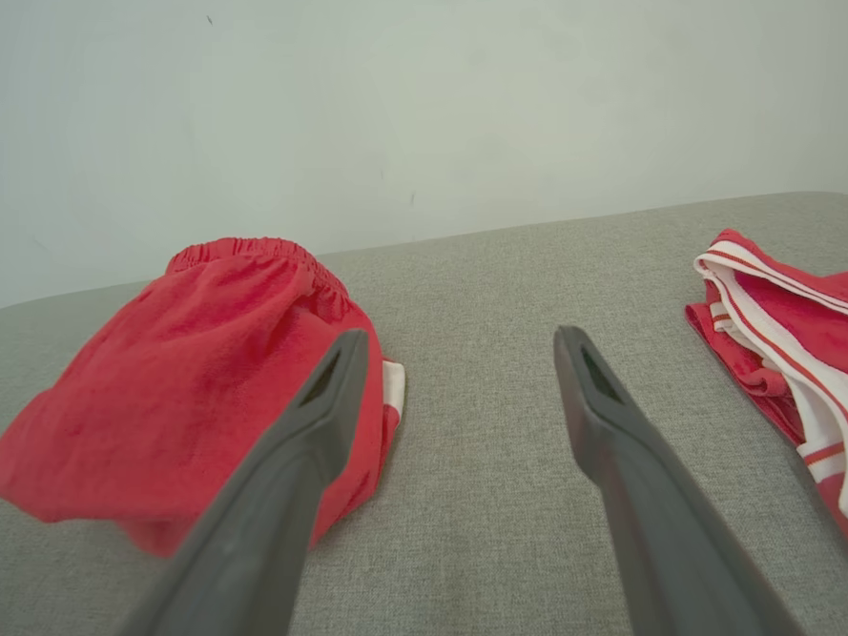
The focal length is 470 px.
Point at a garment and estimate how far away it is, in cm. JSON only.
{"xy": [127, 442], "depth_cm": 16.1}
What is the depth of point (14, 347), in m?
0.395
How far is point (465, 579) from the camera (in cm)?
17.9
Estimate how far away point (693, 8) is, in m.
0.496
